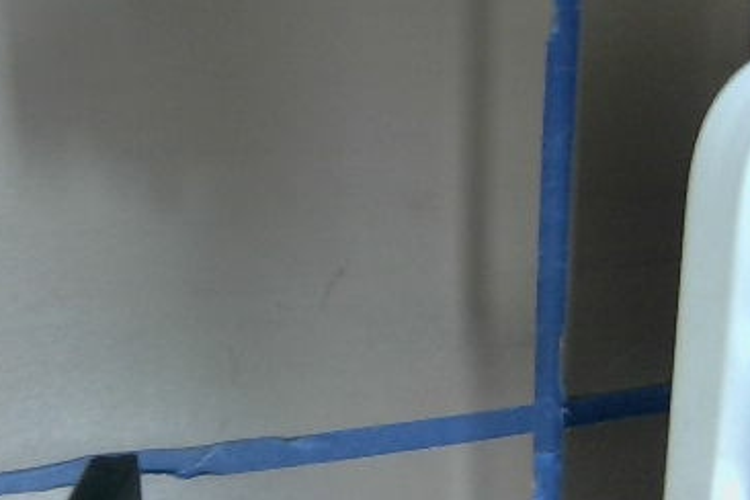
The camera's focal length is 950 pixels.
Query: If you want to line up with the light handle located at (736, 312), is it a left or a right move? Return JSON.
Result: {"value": "right"}
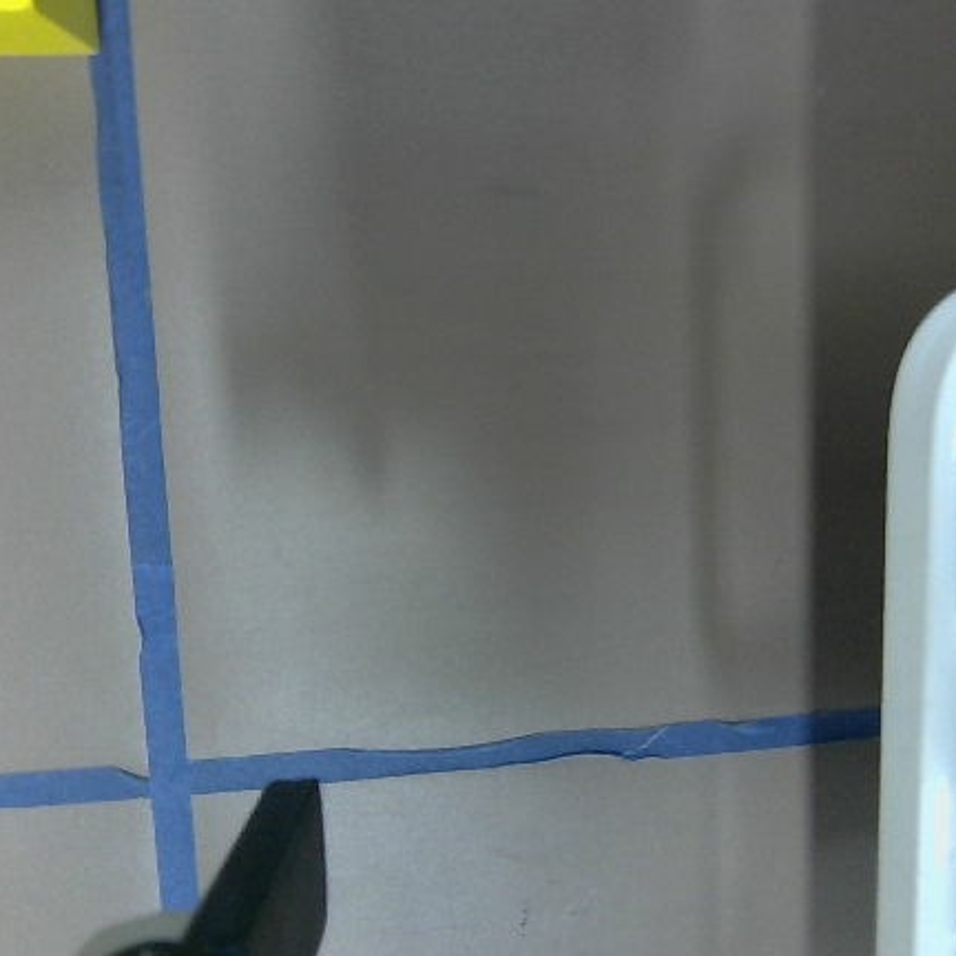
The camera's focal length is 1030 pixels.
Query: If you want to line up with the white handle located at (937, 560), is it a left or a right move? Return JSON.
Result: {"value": "right"}
